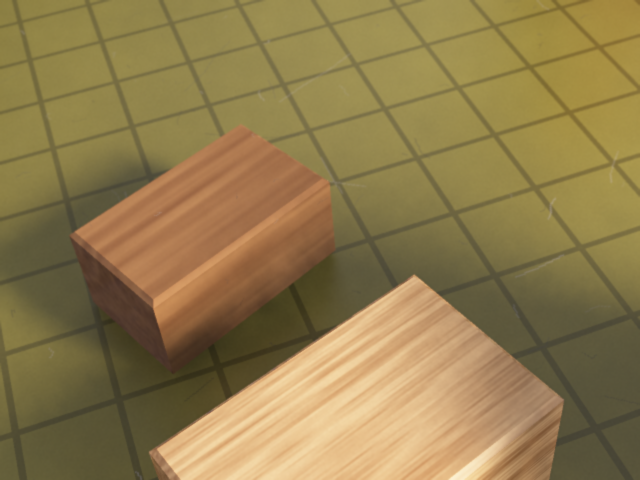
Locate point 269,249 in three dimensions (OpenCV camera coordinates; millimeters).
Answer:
(-13, 2, 257)

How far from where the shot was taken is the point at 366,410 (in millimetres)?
187

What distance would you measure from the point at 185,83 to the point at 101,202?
0.200 feet

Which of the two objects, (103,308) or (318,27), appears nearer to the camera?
(103,308)

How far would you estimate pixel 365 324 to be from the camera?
201 millimetres

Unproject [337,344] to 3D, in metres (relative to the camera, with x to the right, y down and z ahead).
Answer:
(0.004, 0.021, 0.198)

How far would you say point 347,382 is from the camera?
0.628ft

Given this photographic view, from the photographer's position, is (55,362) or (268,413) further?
(55,362)

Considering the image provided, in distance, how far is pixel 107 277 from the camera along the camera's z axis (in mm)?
250

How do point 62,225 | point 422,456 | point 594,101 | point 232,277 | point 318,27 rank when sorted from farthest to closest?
point 318,27, point 594,101, point 62,225, point 232,277, point 422,456

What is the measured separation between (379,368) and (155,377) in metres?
0.084

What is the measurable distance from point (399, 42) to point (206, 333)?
14.4 centimetres

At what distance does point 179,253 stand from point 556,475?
0.104m

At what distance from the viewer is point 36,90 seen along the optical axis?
0.345m

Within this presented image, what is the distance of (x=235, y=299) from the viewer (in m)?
0.258

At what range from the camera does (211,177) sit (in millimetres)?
264

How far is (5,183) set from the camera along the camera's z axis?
0.312 metres
